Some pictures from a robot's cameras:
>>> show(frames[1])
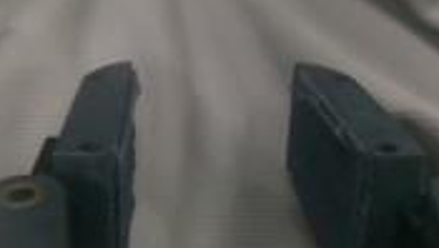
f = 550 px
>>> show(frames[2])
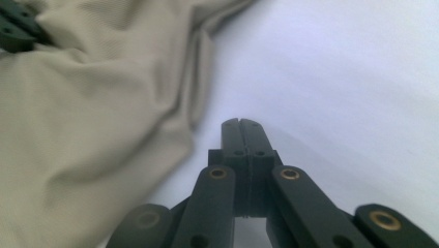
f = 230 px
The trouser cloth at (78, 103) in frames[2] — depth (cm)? 10.6
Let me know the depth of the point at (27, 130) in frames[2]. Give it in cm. 10.1
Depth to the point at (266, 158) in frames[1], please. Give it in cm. 10.0
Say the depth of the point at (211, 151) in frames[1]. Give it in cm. 10.0
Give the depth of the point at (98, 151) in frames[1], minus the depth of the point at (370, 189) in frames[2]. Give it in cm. -3.9
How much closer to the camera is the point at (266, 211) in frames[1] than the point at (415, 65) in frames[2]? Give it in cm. 4.0
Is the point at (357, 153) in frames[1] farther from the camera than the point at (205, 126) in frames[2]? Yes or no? No
